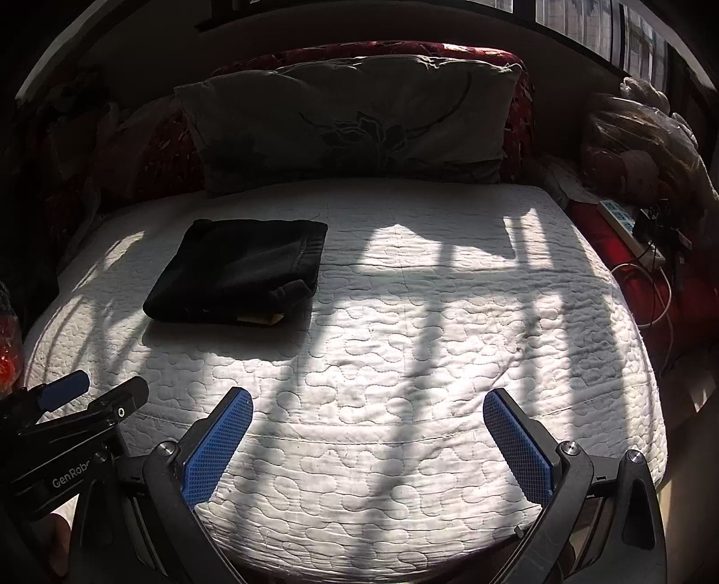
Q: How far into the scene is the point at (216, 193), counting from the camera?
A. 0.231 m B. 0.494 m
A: B
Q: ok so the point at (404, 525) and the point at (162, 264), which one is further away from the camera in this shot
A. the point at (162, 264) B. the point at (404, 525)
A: A
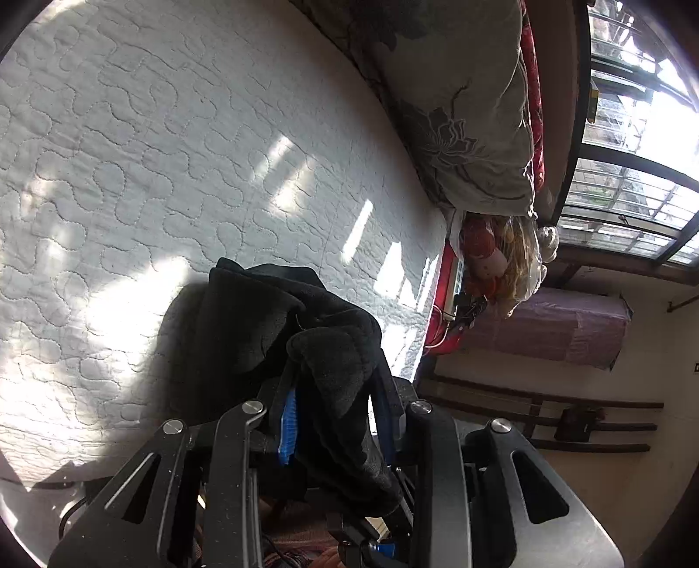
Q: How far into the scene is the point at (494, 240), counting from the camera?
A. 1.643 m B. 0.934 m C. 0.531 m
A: B
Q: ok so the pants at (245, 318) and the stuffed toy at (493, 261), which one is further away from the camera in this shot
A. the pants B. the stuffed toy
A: B
